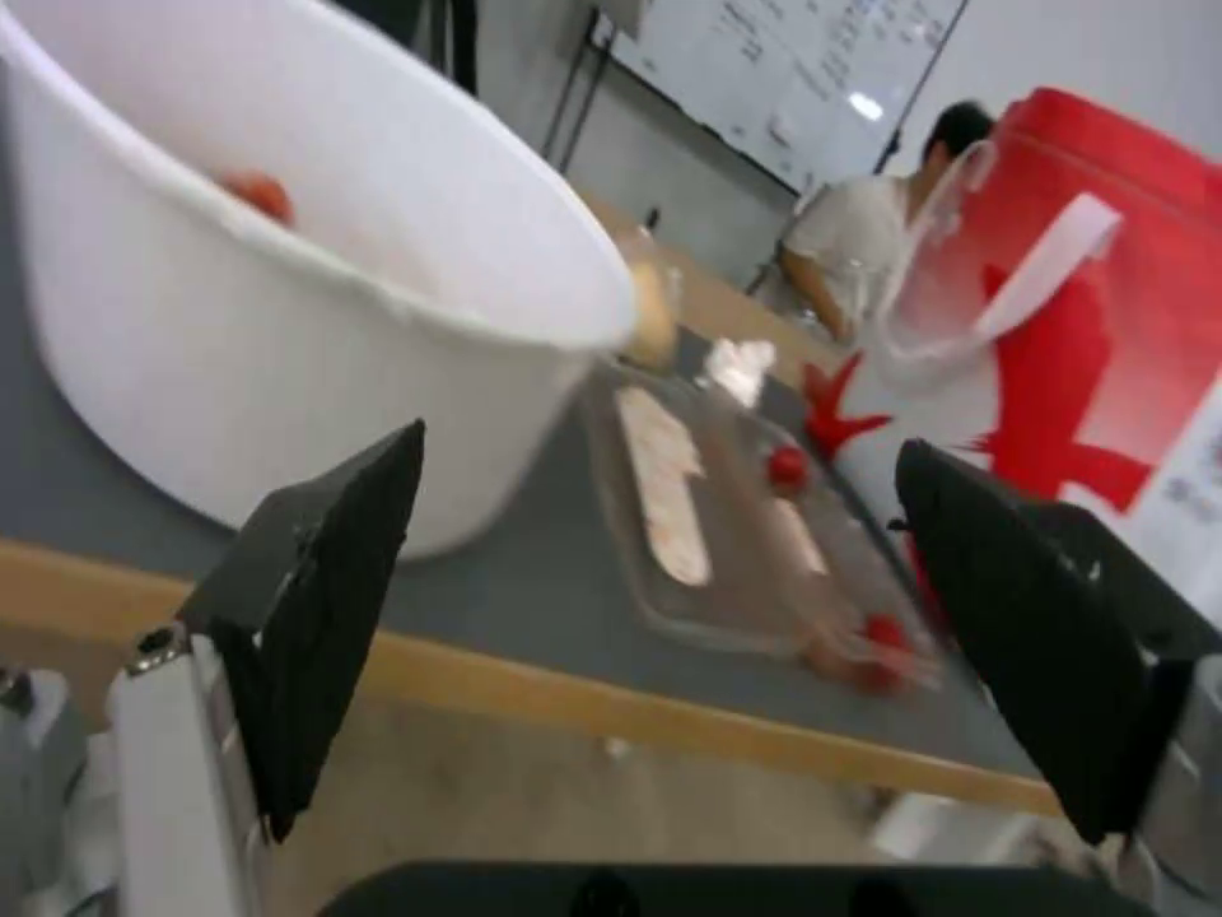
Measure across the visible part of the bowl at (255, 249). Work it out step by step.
True size ≈ 21.7 cm
Edges: (110, 449), (401, 50)
Size in the image = √((401 − 110)² + (449 − 50)²) = 494 px
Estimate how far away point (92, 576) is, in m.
0.178
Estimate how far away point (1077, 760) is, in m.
0.080
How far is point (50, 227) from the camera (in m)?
0.179
